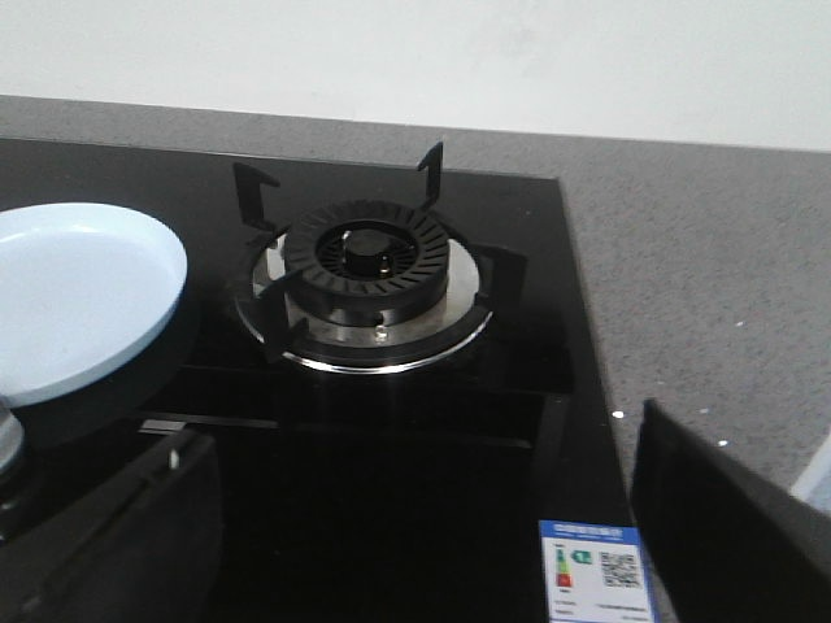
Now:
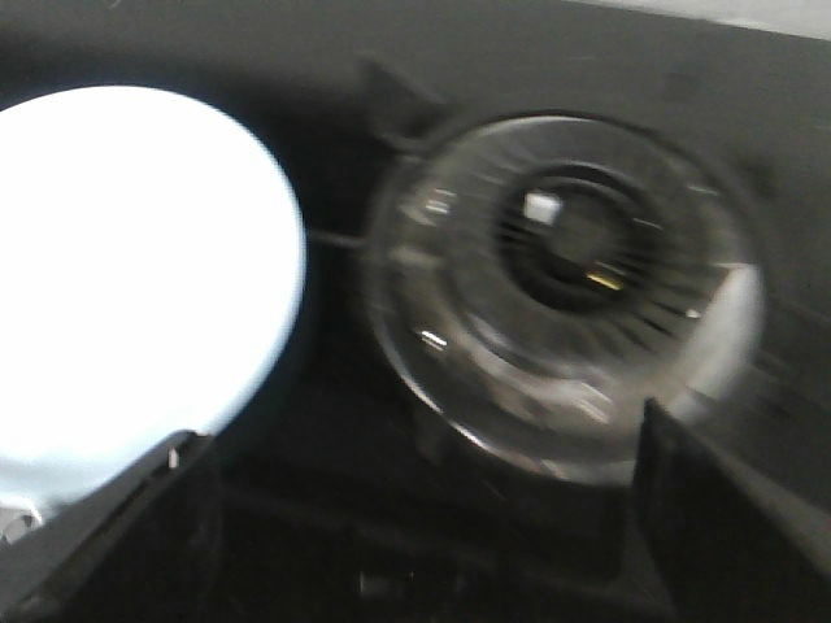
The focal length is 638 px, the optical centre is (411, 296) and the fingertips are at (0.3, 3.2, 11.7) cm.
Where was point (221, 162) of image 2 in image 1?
[137, 240]
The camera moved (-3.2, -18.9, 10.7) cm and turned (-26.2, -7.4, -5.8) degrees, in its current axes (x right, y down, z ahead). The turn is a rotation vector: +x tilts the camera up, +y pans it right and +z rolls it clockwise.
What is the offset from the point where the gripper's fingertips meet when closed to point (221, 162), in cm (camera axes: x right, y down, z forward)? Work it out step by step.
Same point in image 1: (137, 240)
Lens distortion: small
Without the rotation = (137, 240) rotated by (26.2, 7.4, 5.8) degrees = (218, -108)
Parallax in y = -108 - 162 = -270 px
Pixels from centre = -108 - 296 = -404 px
Depth = (focal length * move down - pixels from centre * move ahead) / parallax = (638 * (-18.9) - (-404) * 10.7) / (-270) = (-12058.2 - (-4322.8)) / (-270) = -7735.4 / (-270) = 28.6 cm
Right of the camera = (x - centre x) * depth / focal length = (221 - 411) * 28.6 / 638 = -8.5 cm
Down from the camera = (y - centre y) * depth / focal length = (162 - 296) * 28.6 / 638 = -6.0 cm
Offset = (right, down, depth) - fingertips = (-8.5, -6.0, 28.6) - (0.3, 3.2, 11.7) = (-8.8, -9.2, 16.9) cm
Is that point where the fingertips would close? no
